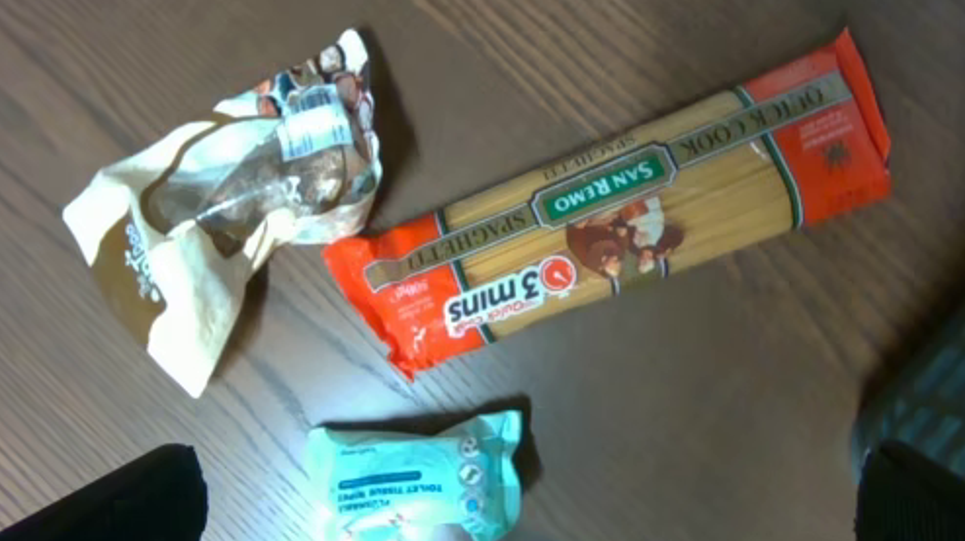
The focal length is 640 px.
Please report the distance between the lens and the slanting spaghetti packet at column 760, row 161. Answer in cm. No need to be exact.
34 cm.
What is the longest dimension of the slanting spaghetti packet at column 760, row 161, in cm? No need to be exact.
30 cm.
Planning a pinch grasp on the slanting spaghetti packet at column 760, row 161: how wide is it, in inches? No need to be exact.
3 in.
